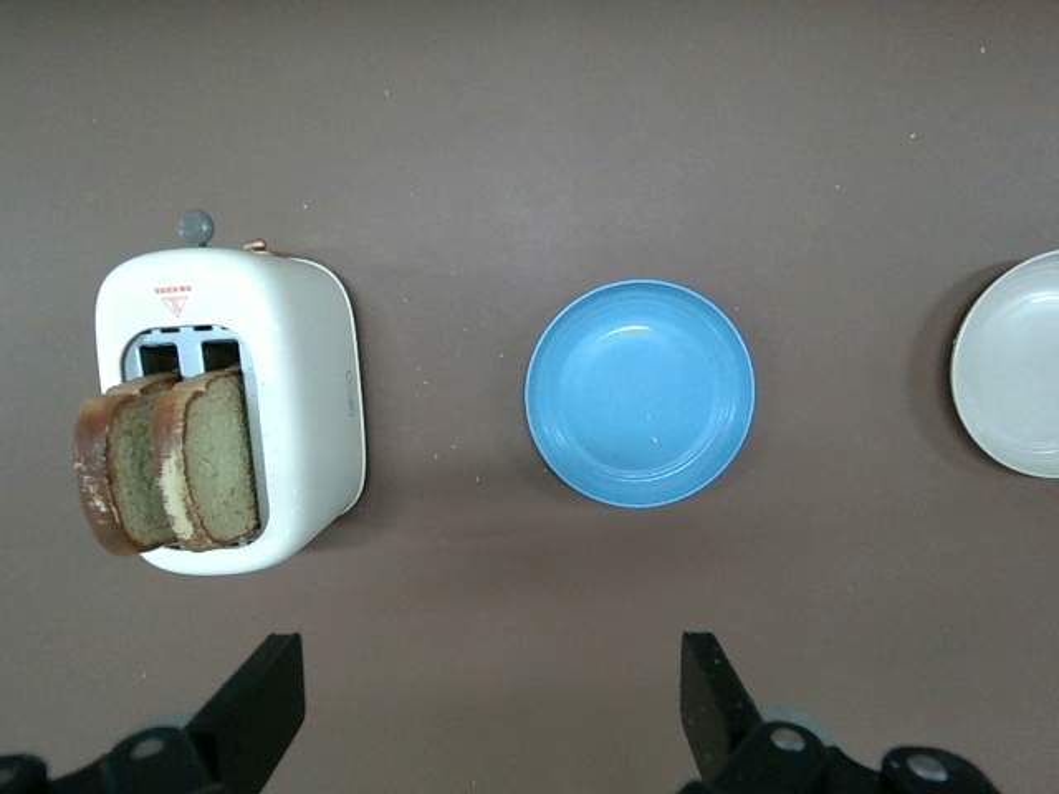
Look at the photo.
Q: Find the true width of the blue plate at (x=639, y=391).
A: 19.9 cm
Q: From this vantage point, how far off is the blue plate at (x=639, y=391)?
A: 57.1 cm
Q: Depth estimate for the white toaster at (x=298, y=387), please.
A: 43.9 cm
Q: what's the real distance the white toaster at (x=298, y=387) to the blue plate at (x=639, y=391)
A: 28.7 cm
